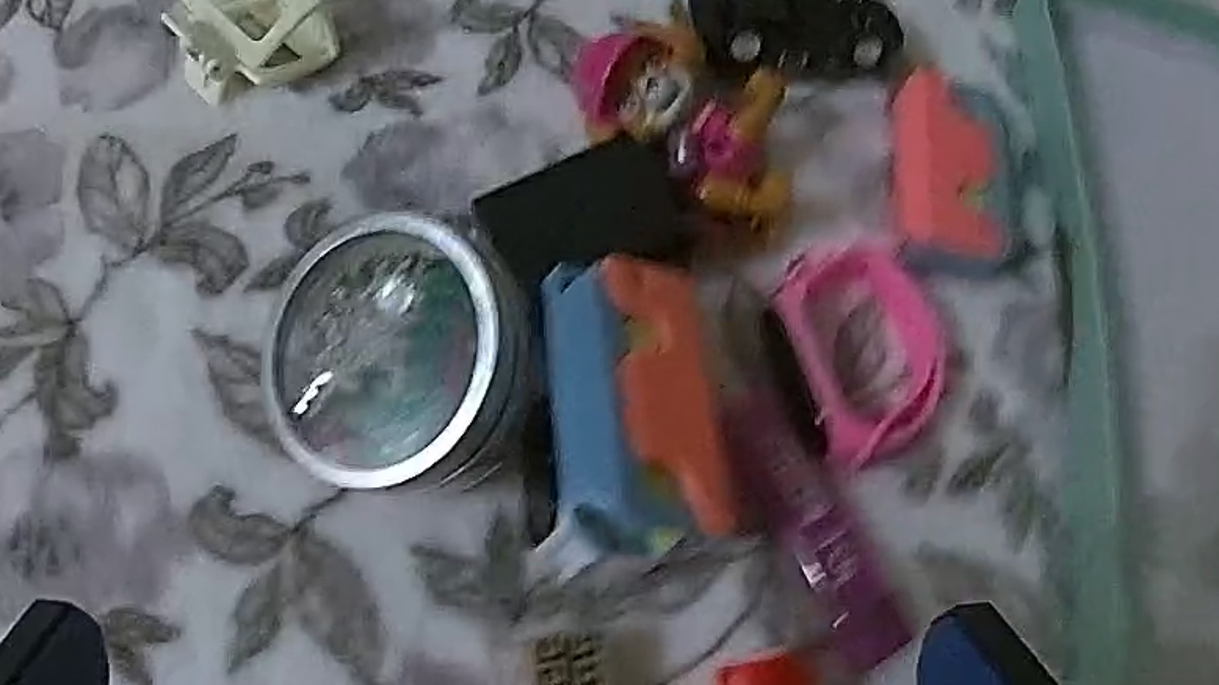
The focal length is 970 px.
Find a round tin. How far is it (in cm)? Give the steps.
Pixel: (394, 372)
Edge pixels: (394, 213), (394, 486)
Apparent span = 486 - 213 = 273 px
Physical span: about 6.7 cm
Distance from the camera = focal length * physical span / apparent span = 970 * 6.7 / 273 = 23.8 cm
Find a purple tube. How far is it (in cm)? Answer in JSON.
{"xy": [785, 478], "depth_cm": 24.3}
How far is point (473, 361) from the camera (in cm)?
22.1
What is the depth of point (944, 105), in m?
0.285
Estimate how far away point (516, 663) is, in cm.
23.4
